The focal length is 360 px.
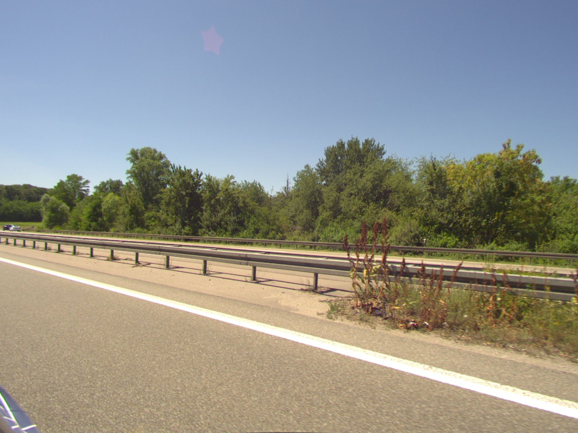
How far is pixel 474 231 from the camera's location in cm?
2685

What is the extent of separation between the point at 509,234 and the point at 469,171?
16.5 ft

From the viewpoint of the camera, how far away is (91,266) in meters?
12.1

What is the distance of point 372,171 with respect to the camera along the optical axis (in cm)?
5625

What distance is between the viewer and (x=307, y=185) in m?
62.8

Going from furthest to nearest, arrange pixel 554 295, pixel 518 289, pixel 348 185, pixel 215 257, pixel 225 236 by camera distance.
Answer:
pixel 348 185, pixel 225 236, pixel 215 257, pixel 518 289, pixel 554 295

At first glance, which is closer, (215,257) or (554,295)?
(554,295)

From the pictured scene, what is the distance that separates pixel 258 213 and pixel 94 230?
4874 cm

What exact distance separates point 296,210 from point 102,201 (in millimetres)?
39620

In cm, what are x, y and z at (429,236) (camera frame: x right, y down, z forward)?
(1090, 149, 2811)

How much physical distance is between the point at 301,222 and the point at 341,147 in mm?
15718

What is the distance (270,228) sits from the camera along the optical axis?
40457 millimetres

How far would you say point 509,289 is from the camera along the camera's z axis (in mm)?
5253

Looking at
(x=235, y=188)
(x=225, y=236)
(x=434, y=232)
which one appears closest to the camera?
(x=434, y=232)

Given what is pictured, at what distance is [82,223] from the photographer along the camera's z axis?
240ft

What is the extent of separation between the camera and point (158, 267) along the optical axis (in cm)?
1192

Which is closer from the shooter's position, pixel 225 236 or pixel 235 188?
pixel 225 236

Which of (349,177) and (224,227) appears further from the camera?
(349,177)

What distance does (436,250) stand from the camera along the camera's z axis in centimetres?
2489

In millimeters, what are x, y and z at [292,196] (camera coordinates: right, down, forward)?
(707, -3737, 68904)

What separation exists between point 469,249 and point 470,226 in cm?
362

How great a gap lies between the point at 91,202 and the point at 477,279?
3134 inches

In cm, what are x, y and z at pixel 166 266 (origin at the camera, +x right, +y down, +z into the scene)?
(-402, 161, 1183)
